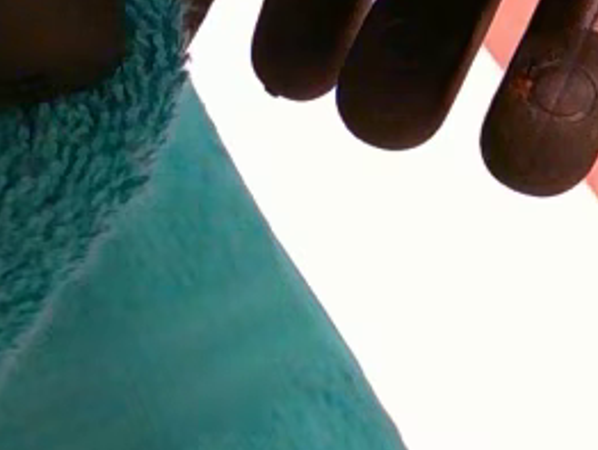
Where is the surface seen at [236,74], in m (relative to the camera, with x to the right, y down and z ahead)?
(-0.025, -0.059, 0.349)

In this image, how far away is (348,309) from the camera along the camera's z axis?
31.3 cm

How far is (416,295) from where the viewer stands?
356 millimetres

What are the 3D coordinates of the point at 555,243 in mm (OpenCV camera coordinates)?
(147, 10, 523)

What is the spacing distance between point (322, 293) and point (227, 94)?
8.5cm

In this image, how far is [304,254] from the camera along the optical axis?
1.028 ft

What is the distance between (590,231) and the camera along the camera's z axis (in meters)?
0.597

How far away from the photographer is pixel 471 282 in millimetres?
401

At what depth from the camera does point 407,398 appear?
309 mm

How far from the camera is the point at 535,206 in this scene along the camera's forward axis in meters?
0.534

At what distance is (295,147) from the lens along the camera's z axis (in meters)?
0.350

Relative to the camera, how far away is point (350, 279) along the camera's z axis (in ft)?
1.069

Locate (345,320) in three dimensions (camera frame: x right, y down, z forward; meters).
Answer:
(0.016, 0.032, 0.307)
